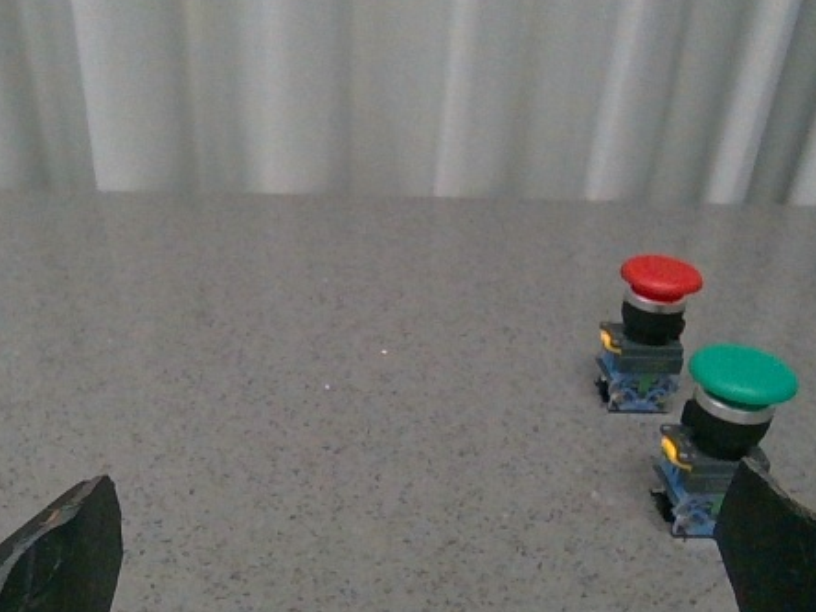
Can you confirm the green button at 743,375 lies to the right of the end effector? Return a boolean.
True
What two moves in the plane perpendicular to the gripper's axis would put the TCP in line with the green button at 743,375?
145 mm to the right, 82 mm down.
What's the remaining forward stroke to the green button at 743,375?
~156 mm.
